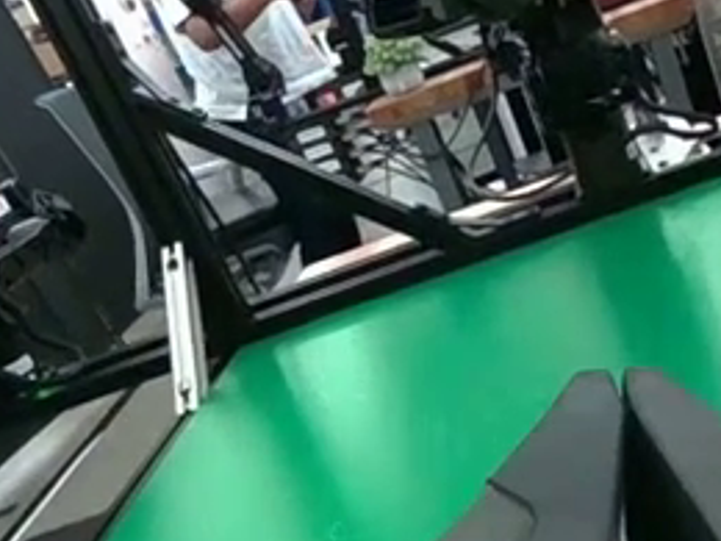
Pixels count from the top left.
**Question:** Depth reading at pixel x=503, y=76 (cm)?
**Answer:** ~72.1 centimetres

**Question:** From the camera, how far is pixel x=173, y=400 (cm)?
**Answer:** ~77.0 centimetres

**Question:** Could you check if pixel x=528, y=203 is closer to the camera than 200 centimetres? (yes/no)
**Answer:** yes

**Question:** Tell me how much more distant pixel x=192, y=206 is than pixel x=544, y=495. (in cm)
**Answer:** ~73.7 centimetres

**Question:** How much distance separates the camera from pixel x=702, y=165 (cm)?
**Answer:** ~70.3 centimetres

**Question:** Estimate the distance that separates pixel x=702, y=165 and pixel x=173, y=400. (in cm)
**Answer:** ~47.4 centimetres

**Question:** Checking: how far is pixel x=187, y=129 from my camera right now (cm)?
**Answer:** ~79.4 centimetres

